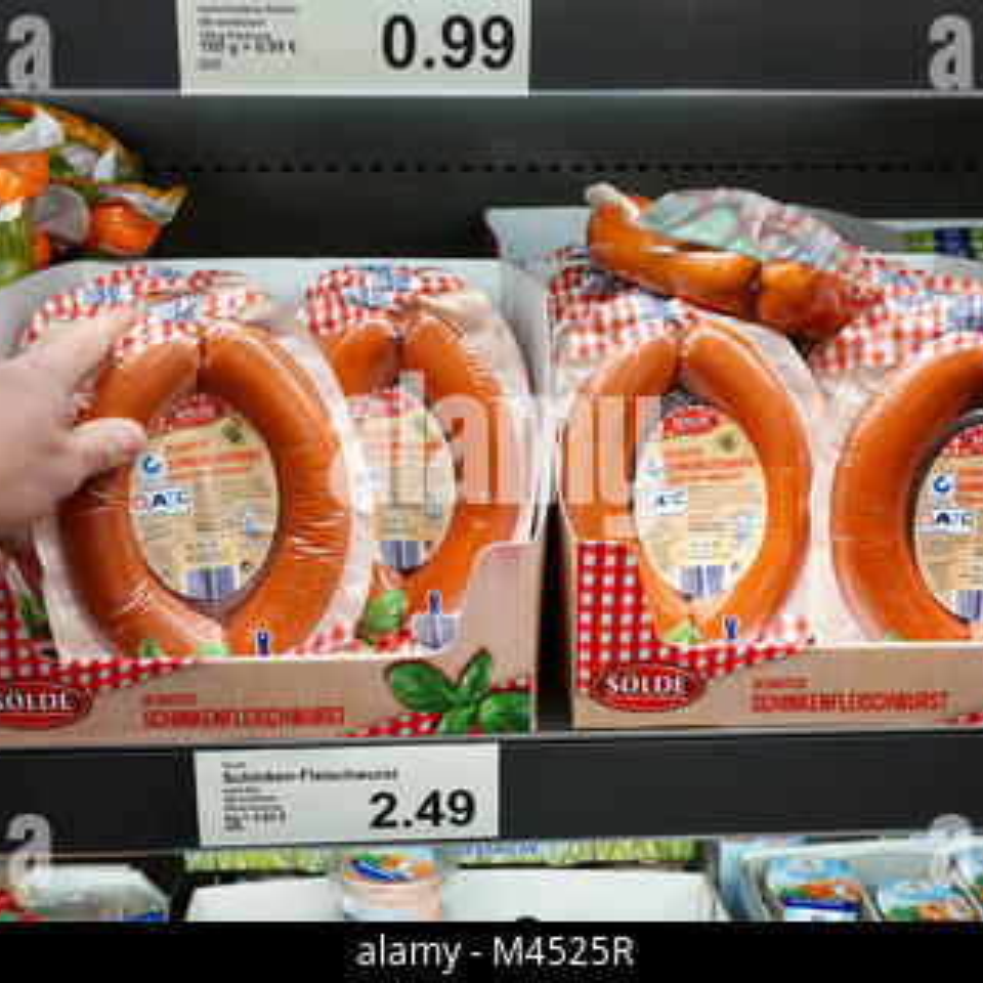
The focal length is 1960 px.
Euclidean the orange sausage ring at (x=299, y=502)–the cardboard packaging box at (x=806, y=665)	28.8cm.
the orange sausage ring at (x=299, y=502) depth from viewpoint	107.7cm.
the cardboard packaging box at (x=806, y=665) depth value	102.6cm.
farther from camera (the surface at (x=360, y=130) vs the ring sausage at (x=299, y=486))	The surface at (x=360, y=130).
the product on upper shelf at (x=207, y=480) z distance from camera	108.3cm.
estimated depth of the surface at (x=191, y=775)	100.7cm.
